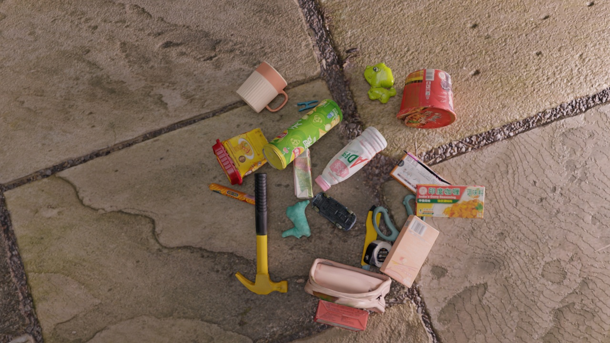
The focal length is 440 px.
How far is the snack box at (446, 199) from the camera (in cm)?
105.3
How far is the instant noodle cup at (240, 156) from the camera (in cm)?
108.4
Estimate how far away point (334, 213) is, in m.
1.07
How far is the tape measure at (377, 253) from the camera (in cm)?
106.6
